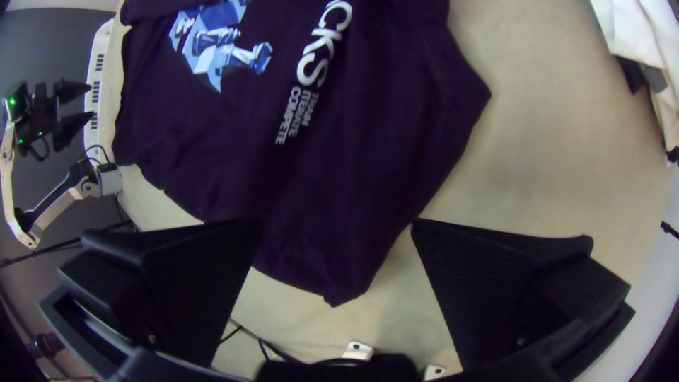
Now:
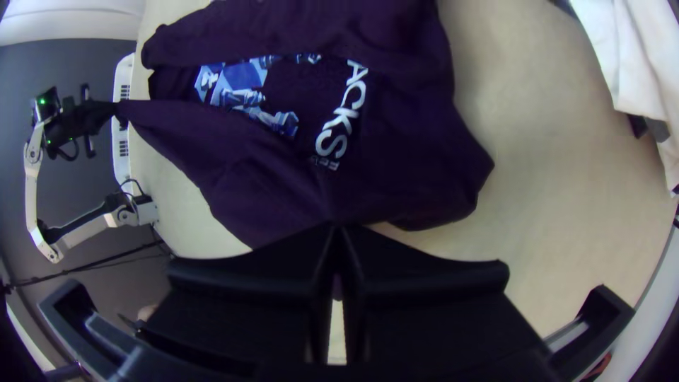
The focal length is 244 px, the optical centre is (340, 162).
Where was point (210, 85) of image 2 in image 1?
[185, 30]
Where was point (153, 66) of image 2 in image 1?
[131, 22]
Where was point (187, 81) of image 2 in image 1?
[161, 32]
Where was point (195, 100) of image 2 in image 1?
[167, 51]
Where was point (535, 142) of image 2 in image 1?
[533, 78]
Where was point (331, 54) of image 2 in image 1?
out of view
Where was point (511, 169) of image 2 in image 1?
[510, 103]
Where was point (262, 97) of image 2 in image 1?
[237, 33]
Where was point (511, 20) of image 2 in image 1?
out of view
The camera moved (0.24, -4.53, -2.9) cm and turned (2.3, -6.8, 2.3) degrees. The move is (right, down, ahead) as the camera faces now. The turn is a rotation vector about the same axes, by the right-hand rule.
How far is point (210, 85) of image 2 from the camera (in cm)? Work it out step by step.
Match in image 1: (185, 30)
Lens distortion: too large to triangulate
Estimated depth ≈ 29.4 cm
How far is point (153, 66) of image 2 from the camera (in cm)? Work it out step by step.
Match in image 1: (131, 22)
Lens distortion: too large to triangulate
Estimated depth ≈ 35.7 cm
